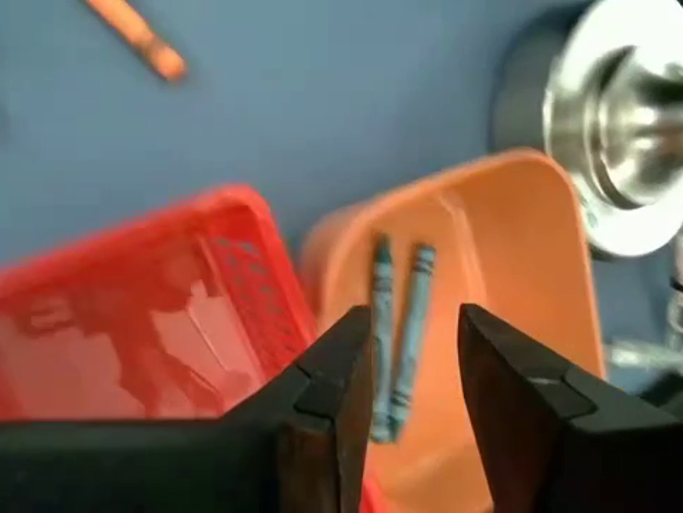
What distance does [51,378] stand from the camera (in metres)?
0.156

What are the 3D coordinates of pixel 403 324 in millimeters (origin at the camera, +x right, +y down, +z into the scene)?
(28, 30, 207)

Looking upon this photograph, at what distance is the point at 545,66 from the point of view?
0.190 metres

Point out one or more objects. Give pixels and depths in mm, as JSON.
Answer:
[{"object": "orange tray", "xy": [487, 271], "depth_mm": 215}]

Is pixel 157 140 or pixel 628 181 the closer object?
pixel 157 140

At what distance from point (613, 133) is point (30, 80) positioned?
214 mm

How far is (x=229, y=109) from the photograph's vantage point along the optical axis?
168mm

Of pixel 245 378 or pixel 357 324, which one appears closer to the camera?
pixel 357 324

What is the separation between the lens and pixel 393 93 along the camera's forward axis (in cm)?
19.3

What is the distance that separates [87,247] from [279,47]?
0.105 metres

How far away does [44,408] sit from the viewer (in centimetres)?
15.7

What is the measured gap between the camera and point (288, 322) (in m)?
0.134

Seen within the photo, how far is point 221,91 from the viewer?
0.546 feet

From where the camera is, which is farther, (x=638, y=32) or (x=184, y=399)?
(x=638, y=32)

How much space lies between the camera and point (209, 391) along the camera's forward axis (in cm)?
17.8

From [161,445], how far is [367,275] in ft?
0.537

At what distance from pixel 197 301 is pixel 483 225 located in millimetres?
124

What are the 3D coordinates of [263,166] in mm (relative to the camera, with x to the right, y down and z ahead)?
(-29, -34, 176)
